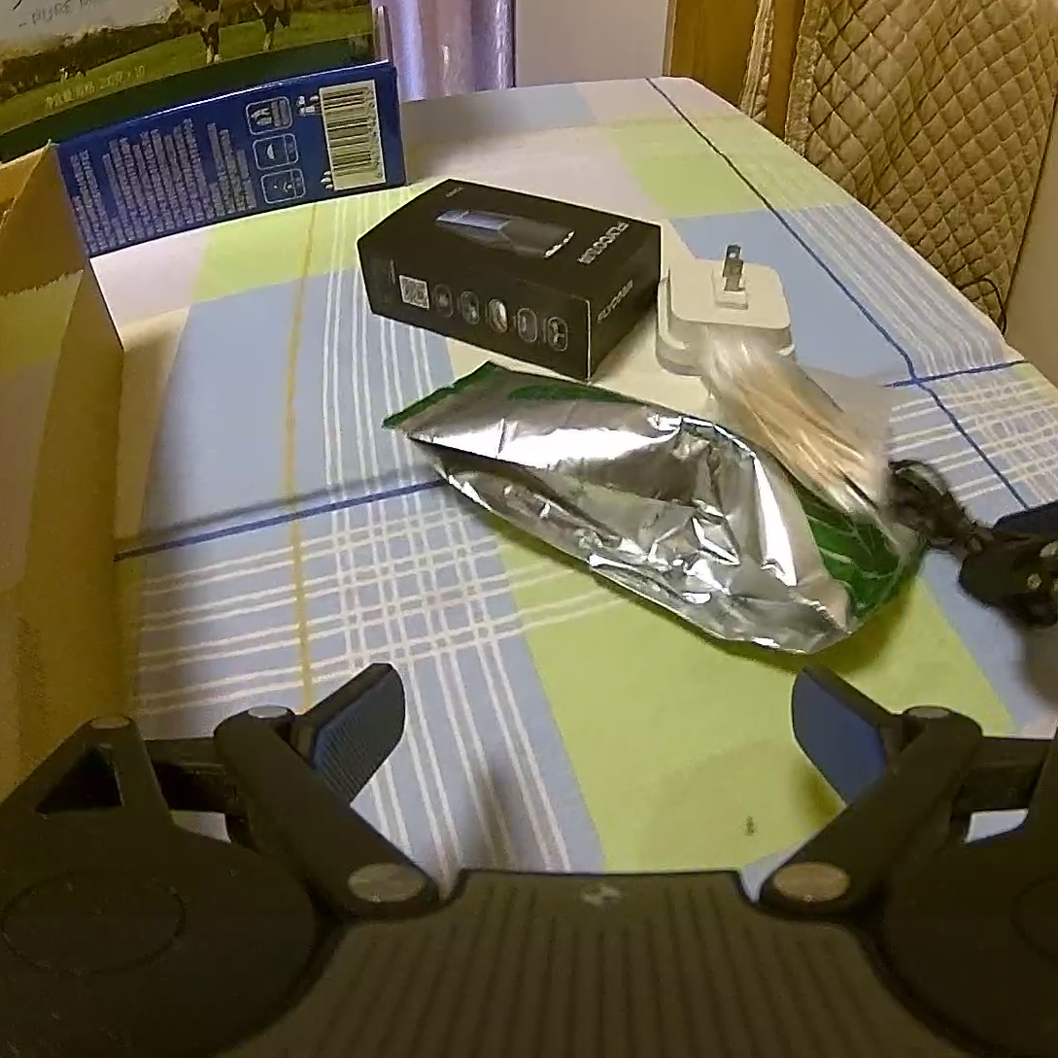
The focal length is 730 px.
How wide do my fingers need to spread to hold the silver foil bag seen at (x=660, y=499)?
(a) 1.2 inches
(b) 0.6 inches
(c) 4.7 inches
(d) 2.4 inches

(d) 2.4 inches

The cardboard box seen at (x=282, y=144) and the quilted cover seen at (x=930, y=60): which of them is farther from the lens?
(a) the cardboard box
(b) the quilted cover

(b) the quilted cover

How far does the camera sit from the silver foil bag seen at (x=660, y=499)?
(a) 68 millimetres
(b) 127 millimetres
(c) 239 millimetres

(c) 239 millimetres

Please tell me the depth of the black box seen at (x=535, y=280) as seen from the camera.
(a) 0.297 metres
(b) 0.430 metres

(a) 0.297 metres

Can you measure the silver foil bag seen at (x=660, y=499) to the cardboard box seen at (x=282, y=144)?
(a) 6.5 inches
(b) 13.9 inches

(b) 13.9 inches

